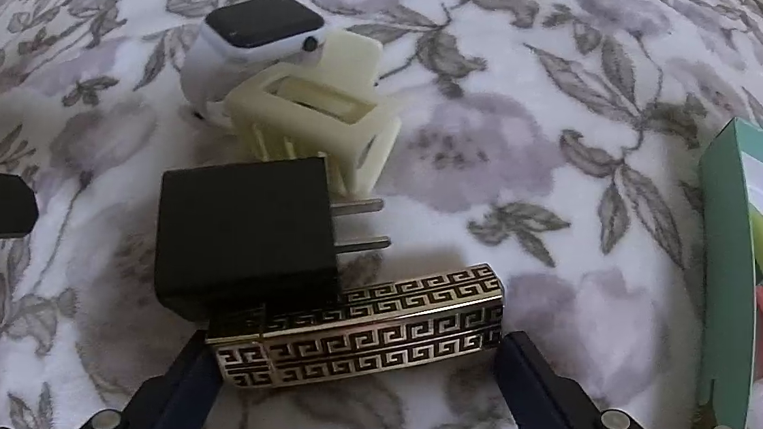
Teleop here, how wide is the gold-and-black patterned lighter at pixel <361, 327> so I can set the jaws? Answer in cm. The width of the gold-and-black patterned lighter at pixel <361, 327> is 2.4 centimeters.
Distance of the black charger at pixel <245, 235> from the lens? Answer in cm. Looking through the camera, the black charger at pixel <245, 235> is about 10.9 centimeters away.
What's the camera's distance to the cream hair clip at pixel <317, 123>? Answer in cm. The cream hair clip at pixel <317, 123> lies at roughly 12.3 centimeters from the camera.
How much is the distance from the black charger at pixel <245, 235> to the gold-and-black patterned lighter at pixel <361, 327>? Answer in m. distance from the black charger at pixel <245, 235> to the gold-and-black patterned lighter at pixel <361, 327> is roughly 0.039 meters
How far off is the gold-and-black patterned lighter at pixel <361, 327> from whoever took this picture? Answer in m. The gold-and-black patterned lighter at pixel <361, 327> lies at roughly 0.104 meters from the camera.
